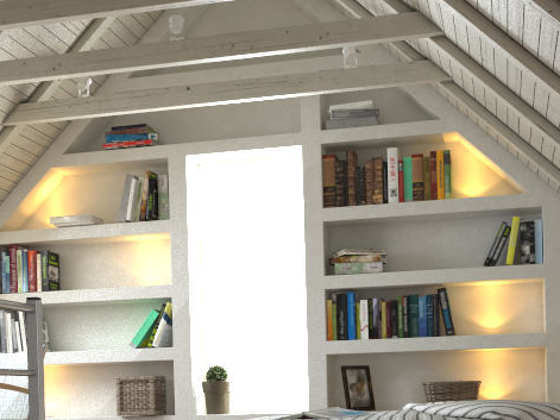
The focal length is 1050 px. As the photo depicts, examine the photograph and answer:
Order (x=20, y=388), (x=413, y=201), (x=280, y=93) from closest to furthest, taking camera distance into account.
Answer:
1. (x=20, y=388)
2. (x=280, y=93)
3. (x=413, y=201)

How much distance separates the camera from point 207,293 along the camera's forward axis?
5.52m

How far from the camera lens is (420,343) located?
5044 millimetres

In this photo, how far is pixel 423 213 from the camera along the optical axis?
16.9 feet

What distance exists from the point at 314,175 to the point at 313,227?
0.26 m

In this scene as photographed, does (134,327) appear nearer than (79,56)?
No

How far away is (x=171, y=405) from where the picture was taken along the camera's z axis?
215 inches

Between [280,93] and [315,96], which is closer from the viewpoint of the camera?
[280,93]

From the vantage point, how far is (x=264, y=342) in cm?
558

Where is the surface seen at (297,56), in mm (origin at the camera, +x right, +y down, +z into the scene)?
(87, -770, 5619)

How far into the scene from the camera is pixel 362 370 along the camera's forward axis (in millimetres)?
5116

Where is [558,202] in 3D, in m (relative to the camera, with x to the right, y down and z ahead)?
(1.29, -0.02, 5.02)

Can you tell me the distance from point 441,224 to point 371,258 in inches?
16.5

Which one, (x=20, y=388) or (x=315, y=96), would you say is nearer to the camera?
(x=20, y=388)

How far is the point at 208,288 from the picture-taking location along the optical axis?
552 cm

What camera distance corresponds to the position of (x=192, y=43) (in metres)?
4.30

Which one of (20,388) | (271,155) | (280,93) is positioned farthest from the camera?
(271,155)

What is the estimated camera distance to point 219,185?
18.7ft

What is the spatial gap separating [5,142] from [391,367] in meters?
2.20

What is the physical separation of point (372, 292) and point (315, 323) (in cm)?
37

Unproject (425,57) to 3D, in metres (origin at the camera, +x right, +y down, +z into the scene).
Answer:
(0.62, -0.64, 4.76)

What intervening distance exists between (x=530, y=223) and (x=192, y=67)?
1.95 m

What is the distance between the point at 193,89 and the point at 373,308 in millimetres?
1352
